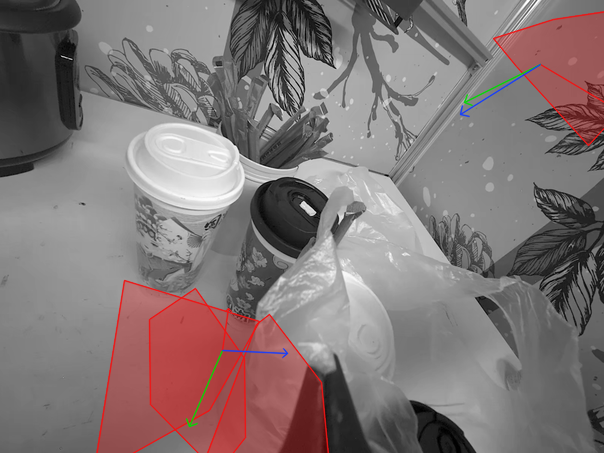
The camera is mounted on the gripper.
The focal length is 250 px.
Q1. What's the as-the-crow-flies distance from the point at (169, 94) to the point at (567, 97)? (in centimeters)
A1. 87.3

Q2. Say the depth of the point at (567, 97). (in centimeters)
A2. 51.6

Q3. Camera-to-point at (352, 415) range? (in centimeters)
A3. 6.7

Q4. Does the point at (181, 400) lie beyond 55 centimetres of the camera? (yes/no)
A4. No.

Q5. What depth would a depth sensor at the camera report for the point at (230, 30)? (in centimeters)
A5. 51.2

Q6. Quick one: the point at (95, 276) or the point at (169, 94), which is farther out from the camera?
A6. point at (169, 94)

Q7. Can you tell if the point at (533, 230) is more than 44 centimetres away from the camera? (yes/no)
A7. Yes.

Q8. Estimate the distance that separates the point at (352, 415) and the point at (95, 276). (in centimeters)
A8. 33.0

